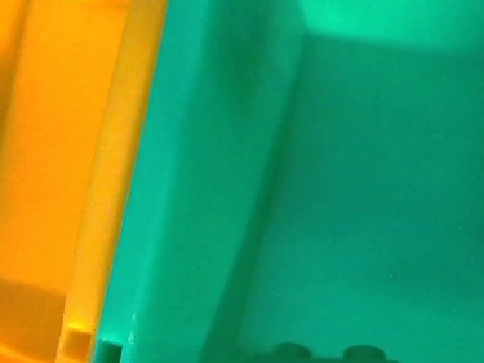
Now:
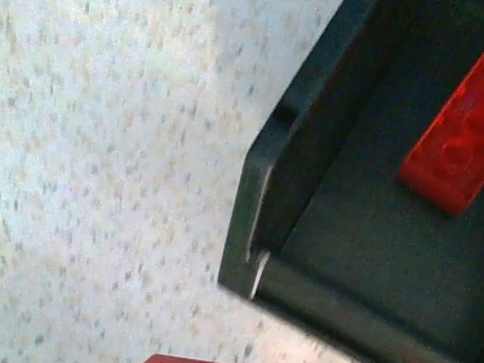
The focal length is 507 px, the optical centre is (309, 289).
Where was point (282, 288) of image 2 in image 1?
out of view
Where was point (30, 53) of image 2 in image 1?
out of view
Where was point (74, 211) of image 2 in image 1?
out of view
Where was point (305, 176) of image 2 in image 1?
out of view
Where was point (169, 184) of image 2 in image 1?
out of view
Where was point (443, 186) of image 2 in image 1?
out of view
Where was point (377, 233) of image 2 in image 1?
out of view
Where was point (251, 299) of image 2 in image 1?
out of view
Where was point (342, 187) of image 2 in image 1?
out of view
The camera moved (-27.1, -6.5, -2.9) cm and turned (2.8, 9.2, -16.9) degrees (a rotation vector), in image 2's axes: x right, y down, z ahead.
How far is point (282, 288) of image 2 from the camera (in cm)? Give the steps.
Same point in image 1: out of view, so can't triangulate
Estimated depth: about 18.9 cm
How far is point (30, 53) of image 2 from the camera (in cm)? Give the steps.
Same point in image 1: out of view, so can't triangulate
Estimated depth: about 23.9 cm
